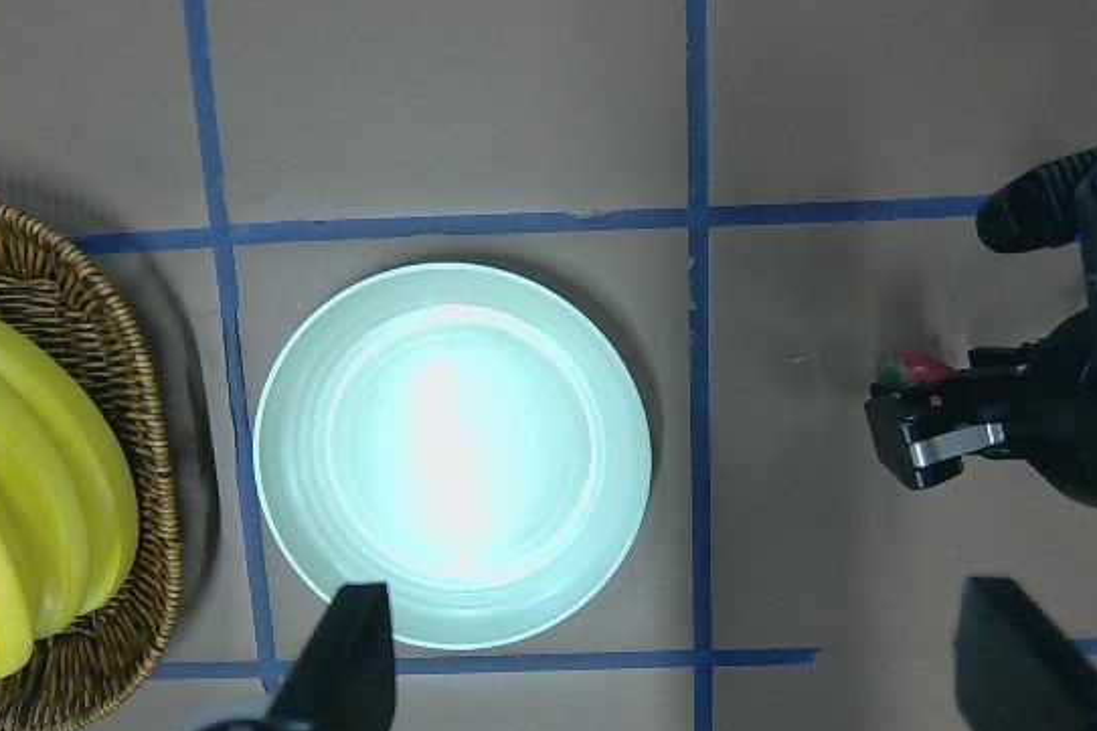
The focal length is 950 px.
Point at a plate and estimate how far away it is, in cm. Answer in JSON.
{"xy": [452, 448], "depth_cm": 48.5}
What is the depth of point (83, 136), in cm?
46.3
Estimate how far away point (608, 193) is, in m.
0.465
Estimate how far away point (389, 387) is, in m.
0.478
